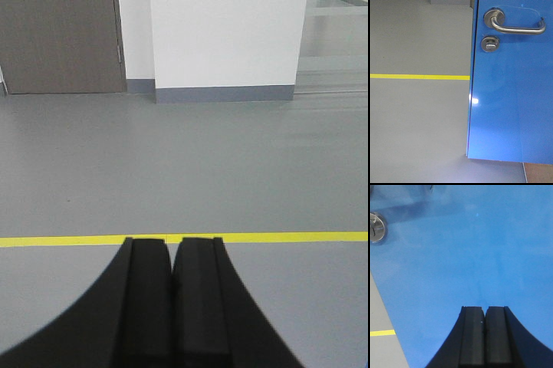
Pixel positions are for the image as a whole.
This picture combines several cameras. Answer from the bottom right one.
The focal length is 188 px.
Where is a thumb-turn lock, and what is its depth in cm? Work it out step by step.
Pixel: (374, 227)
Edge pixels: (374, 213), (374, 242)
Size in the image = 242 - 213 = 29 px
Physical size ≈ 5.6 cm
Depth = focal length * physical size / size in the image = 188 * 5.6 / 29 = 36.3 cm
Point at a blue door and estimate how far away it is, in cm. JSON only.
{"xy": [507, 253], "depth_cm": 36.4}
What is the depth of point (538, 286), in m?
0.395
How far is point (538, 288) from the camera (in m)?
0.397
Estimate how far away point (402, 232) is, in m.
0.358
